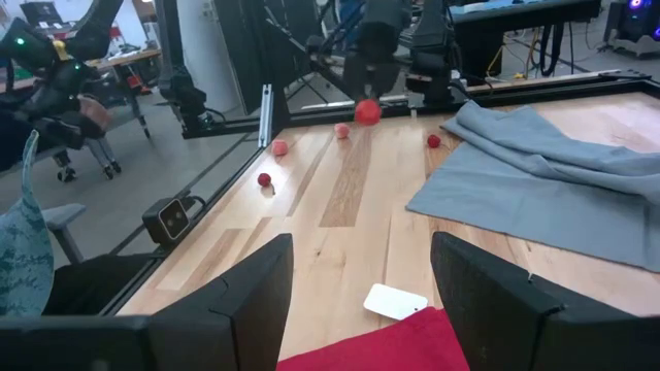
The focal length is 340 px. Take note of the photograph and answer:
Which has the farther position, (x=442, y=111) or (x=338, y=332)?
(x=442, y=111)

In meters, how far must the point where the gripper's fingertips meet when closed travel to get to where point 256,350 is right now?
0.050

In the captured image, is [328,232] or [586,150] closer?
[328,232]

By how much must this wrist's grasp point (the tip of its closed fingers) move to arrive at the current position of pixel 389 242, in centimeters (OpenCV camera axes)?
(5.4, 4.3, 26.2)

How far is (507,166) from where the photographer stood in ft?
1.522

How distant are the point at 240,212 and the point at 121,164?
3663mm

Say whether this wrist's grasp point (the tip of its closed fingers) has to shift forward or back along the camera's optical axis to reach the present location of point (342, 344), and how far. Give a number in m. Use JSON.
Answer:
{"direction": "forward", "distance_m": 0.151}

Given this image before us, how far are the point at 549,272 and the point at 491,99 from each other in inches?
19.76

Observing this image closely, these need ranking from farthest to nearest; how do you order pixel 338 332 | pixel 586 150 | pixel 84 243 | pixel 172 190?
1. pixel 172 190
2. pixel 84 243
3. pixel 586 150
4. pixel 338 332

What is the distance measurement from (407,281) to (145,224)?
322mm

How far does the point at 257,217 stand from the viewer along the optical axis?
46.7cm

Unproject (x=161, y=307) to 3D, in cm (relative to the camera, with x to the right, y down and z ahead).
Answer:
(-17.4, 12.4, 34.1)

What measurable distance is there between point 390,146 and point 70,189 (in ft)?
11.755

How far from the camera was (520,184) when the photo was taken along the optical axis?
416 mm

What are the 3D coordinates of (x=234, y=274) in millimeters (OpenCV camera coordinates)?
(-22, 20, 75)

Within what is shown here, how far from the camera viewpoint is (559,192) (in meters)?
0.387

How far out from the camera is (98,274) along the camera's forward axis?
76.8 cm

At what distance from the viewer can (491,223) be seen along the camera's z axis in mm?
366

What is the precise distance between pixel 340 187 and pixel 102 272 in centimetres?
64.3

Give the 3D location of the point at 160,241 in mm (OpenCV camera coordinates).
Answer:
(-218, 70, 425)

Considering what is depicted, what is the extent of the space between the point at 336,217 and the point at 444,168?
18.4 centimetres

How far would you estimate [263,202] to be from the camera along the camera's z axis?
504 mm

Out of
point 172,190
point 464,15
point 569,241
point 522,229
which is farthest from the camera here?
point 172,190

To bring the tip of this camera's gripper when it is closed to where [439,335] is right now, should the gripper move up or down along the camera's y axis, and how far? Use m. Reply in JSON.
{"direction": "down", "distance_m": 0.093}

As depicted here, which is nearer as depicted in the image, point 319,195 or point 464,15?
point 319,195

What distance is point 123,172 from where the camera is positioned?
3261mm

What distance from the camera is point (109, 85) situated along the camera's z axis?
356.0 cm
